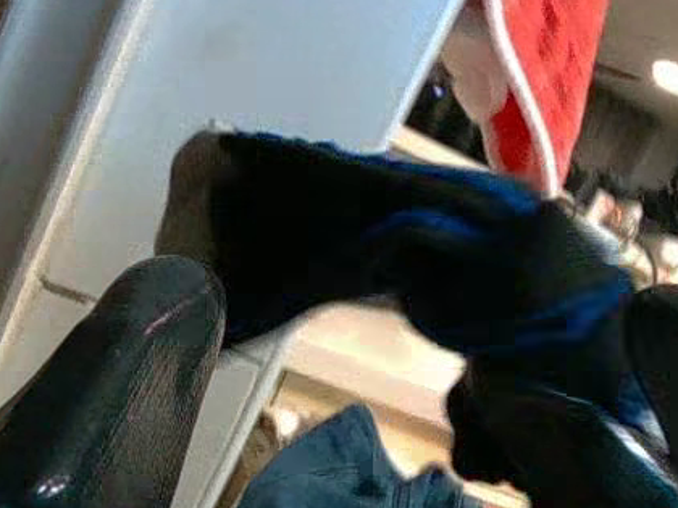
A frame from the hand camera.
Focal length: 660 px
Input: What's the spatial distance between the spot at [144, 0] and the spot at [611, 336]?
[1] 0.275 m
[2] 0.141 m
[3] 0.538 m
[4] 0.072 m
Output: [1] 0.275 m
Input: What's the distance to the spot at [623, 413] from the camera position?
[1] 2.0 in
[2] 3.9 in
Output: [2] 3.9 in
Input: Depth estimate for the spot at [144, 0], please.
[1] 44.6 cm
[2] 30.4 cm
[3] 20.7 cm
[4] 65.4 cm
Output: [2] 30.4 cm
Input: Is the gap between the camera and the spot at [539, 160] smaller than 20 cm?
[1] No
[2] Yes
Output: [1] No
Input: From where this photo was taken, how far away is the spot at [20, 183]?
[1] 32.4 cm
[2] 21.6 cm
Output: [1] 32.4 cm
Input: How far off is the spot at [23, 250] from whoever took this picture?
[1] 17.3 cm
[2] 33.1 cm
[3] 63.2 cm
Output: [2] 33.1 cm
